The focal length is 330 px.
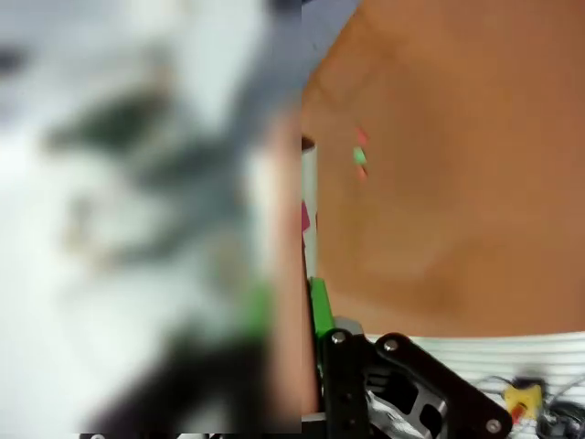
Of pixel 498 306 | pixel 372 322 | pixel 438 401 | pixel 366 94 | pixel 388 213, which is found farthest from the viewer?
pixel 372 322

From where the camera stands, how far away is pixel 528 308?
0.401 m

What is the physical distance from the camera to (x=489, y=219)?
16.44 inches

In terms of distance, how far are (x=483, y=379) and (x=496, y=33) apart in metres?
0.716

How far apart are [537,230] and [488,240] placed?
0.278ft

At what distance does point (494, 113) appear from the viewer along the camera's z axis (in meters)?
0.348

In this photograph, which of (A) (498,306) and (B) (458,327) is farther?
(B) (458,327)

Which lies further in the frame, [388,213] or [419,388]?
[388,213]

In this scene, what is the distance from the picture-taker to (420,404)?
8.7cm

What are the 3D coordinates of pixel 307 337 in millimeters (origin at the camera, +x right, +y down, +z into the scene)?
(5, 39, 112)

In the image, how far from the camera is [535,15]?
0.238m

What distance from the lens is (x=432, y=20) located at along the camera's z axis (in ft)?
1.159

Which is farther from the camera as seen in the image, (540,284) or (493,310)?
(493,310)

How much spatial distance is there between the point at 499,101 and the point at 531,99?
0.149 feet

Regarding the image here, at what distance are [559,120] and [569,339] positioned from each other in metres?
0.394

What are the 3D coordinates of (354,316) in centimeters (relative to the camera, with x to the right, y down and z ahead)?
(16.1, 24.0, 84.5)

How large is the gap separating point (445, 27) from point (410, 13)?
59 mm

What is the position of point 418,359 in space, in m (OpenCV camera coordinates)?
(0.039, 0.042, 0.093)

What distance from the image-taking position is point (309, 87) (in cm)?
63.0

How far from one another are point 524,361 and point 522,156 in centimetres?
44.6

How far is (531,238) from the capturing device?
366 millimetres

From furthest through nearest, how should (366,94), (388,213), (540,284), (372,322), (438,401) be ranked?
(372,322), (388,213), (366,94), (540,284), (438,401)

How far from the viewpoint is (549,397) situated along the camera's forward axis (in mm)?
467
